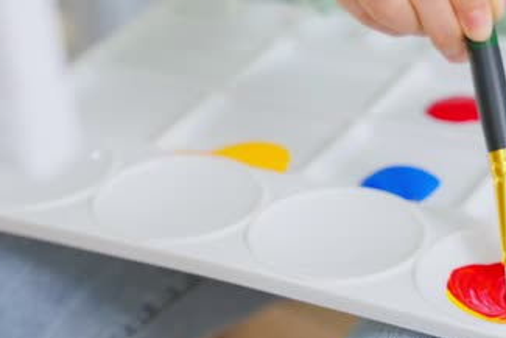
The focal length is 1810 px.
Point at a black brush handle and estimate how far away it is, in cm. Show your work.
Position in the image: (492, 94)
Endpoints: (481, 42), (503, 147)
Apparent size = √((503 − 481)² + (147 − 42)²) = 107 px
Actual size ≈ 3.8 cm
Depth = focal length × actual size ÷ apparent size = 1810 × 3.8 ÷ 107 = 64.3 cm
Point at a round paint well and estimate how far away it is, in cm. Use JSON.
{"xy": [491, 253], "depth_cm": 65.4}
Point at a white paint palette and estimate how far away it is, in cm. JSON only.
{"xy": [332, 150], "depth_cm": 73.3}
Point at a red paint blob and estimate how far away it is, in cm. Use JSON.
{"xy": [497, 296], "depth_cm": 62.9}
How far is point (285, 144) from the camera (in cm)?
74.6
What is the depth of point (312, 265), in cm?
64.8
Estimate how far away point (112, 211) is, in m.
0.685
